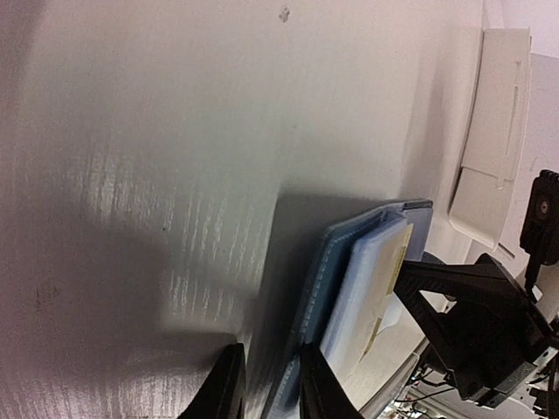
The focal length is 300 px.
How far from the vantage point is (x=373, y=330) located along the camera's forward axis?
0.143m

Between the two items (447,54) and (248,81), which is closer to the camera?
(248,81)

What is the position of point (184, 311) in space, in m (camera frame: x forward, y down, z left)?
(0.075, 0.029, 0.023)

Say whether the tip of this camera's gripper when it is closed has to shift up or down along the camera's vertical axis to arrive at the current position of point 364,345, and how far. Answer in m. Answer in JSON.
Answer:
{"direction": "down", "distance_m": 0.020}

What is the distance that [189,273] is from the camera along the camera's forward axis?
73 millimetres

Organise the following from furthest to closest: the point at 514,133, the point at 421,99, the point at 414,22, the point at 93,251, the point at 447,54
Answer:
the point at 514,133, the point at 447,54, the point at 421,99, the point at 414,22, the point at 93,251

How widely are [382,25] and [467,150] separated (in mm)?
227

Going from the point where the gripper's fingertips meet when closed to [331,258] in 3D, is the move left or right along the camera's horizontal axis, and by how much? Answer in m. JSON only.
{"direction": "right", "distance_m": 0.020}

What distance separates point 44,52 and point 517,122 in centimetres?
34.9

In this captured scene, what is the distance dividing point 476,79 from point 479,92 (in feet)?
0.050

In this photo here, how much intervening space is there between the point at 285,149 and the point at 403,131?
0.277ft

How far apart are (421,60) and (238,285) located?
145mm

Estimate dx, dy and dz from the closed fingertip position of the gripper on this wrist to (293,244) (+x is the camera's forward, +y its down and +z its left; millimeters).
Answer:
(6, -39, -8)

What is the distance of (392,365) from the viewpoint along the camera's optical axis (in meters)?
0.353

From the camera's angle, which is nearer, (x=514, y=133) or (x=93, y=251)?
(x=93, y=251)

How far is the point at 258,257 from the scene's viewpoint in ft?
0.293

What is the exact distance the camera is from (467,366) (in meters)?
0.137

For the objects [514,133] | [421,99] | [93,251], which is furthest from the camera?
[514,133]

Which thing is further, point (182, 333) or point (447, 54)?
point (447, 54)

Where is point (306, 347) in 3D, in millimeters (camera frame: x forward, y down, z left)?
(87, 46, -11)

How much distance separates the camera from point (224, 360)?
0.080 metres

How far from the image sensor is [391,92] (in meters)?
0.119

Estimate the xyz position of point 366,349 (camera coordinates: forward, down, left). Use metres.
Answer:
(0.146, 0.080, -0.053)

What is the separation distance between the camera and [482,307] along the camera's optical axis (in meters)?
0.141

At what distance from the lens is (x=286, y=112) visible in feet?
0.262

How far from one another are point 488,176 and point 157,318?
30.5 centimetres

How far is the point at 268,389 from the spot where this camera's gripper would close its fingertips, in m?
0.043
